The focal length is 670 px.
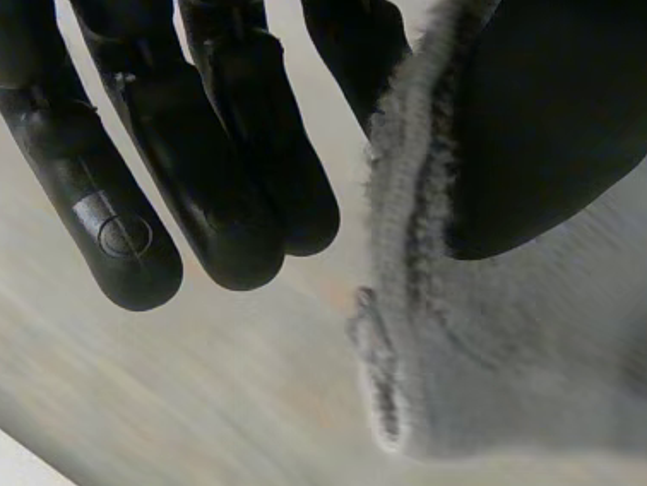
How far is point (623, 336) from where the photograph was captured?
491 mm

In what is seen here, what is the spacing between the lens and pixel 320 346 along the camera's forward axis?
1.780ft

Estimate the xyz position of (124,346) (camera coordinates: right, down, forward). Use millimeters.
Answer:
(-175, 91, 583)

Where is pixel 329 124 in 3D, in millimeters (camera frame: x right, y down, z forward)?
(5, -96, 557)

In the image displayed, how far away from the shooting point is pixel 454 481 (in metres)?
0.509

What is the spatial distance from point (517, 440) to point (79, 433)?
1.234ft

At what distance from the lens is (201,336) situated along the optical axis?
1.860 feet

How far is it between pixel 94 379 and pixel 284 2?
1.192 feet

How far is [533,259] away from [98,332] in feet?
1.223

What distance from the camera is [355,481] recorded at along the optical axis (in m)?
0.527

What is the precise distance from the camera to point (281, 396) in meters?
0.546

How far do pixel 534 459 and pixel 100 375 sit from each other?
372mm

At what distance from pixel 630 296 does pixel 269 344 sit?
28.1cm

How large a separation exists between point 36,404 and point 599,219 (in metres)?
0.503

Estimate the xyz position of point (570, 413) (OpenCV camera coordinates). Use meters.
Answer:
(0.185, 0.128, 0.494)

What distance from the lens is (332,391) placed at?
53.7 centimetres

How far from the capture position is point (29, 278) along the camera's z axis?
60.9cm

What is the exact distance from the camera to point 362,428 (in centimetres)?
52.9
